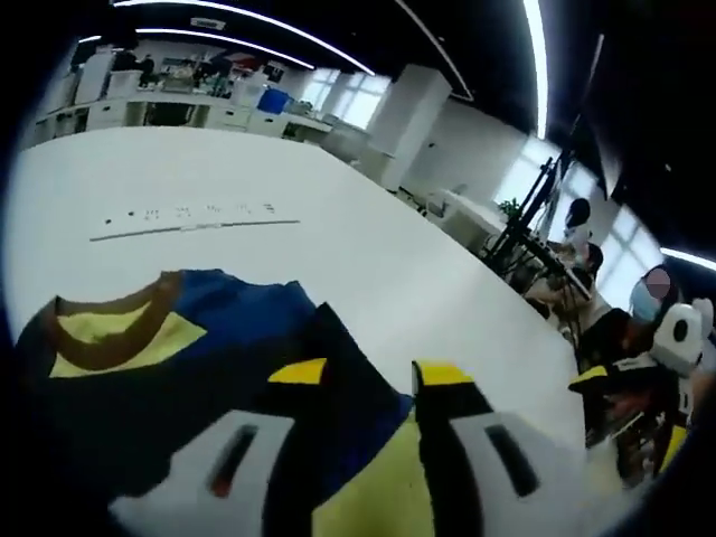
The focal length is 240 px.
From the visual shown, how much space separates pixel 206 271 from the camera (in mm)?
161

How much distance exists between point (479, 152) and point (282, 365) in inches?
197.14

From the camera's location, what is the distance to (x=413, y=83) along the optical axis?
3323 mm

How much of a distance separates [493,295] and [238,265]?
1.498ft

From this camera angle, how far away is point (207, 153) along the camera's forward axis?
0.389 metres

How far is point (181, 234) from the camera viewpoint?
0.193m

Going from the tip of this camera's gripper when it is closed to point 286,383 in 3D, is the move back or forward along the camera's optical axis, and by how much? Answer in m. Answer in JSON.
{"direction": "back", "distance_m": 0.038}

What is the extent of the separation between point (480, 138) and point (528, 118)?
117.6cm

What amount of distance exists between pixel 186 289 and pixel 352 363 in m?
0.137

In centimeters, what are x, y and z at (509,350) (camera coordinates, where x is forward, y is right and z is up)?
(29.2, 21.1, -13.1)

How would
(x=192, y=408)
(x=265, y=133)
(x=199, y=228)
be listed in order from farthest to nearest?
(x=265, y=133) > (x=199, y=228) > (x=192, y=408)

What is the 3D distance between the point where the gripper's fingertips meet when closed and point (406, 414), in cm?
6.8

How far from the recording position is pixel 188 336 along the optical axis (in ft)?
0.392

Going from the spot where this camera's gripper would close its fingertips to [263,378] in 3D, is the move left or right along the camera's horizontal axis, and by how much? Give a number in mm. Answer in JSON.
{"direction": "left", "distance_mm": 66}

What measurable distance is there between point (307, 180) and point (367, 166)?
3.296 meters

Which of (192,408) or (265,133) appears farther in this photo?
(265,133)

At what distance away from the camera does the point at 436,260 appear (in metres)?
0.445

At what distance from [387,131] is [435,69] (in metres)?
1.569

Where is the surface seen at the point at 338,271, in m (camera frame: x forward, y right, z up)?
(0.274, -0.036, -0.009)

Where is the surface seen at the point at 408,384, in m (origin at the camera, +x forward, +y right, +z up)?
(0.182, 0.034, -0.104)

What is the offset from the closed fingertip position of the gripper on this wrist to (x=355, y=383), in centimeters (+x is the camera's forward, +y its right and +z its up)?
(1.9, -0.7, -2.9)

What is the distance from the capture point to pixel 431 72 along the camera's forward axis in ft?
10.154

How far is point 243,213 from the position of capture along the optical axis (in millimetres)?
277

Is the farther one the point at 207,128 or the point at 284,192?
the point at 207,128

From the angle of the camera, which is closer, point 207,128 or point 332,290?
point 332,290

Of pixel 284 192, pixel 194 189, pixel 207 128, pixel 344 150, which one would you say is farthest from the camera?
pixel 344 150

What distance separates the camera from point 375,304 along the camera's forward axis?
25.3cm
